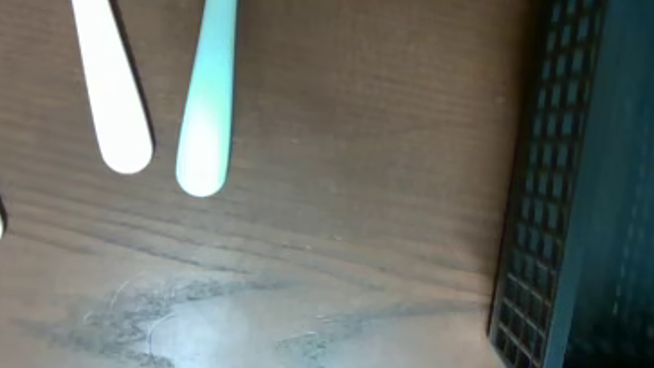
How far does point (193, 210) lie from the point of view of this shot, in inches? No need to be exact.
Depth: 11 inches.

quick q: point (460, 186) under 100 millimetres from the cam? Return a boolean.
False

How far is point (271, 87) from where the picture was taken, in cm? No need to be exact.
Roughly 27 centimetres.

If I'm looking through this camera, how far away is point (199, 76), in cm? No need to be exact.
The depth is 26 centimetres.

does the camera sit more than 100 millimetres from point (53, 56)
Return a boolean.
True

